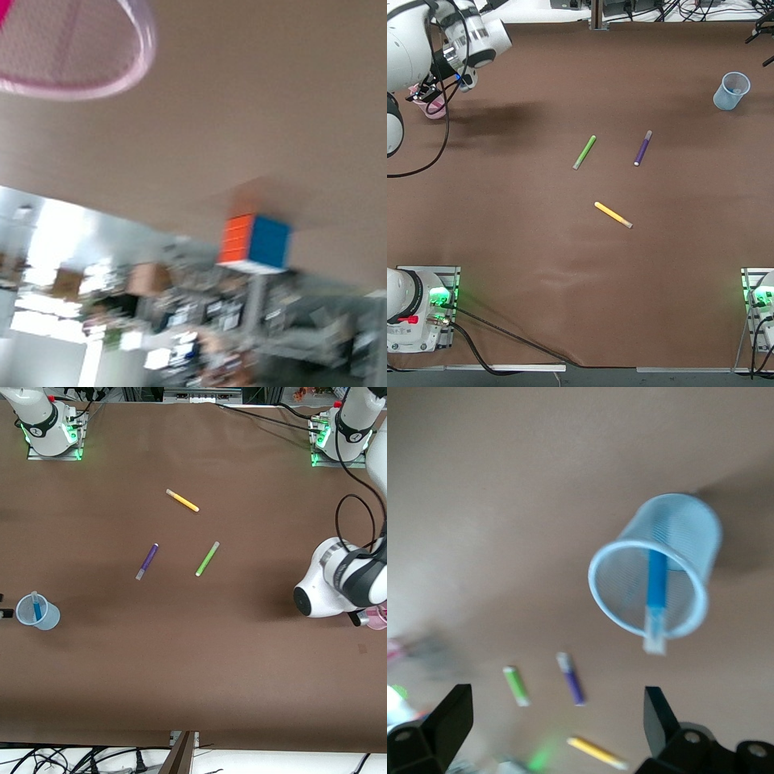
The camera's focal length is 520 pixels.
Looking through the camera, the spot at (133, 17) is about 13.4 cm away.
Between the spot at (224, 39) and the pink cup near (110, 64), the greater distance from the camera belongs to the spot at (224, 39).
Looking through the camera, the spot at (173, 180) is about 59.5 cm away.
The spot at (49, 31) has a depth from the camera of 18.3 cm.
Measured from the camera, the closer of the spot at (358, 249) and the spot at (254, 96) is the spot at (254, 96).
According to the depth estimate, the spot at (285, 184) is 54.6 cm from the camera.
